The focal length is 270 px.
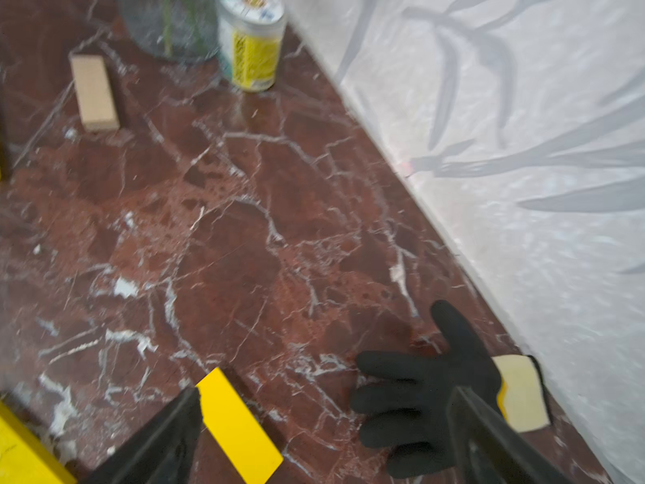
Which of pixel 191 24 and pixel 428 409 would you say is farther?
pixel 191 24

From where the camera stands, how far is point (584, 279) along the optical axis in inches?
12.49

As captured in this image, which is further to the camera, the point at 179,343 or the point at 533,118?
the point at 533,118

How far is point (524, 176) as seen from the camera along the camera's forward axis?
328mm

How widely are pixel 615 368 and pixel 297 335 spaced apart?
0.39 metres

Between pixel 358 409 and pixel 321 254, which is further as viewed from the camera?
pixel 321 254

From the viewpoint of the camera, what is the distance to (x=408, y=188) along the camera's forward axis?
0.42m

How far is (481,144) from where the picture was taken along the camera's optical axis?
35.2cm

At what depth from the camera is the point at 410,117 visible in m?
0.41

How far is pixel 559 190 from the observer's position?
0.31 m

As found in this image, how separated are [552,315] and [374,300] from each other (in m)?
0.25

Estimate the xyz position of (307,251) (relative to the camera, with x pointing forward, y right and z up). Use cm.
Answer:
(32.3, -1.8, -1.1)

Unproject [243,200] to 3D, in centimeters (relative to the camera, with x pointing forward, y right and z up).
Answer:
(32.2, -9.4, 4.6)

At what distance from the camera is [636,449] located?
33.8 centimetres

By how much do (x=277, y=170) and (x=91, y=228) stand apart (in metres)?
0.20

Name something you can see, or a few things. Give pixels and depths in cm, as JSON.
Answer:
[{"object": "black glove", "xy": [419, 403], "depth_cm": 27.1}, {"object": "yellow block", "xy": [238, 428], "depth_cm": 22.7}]

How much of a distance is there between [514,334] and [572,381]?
0.304ft

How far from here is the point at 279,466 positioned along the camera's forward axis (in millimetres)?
238
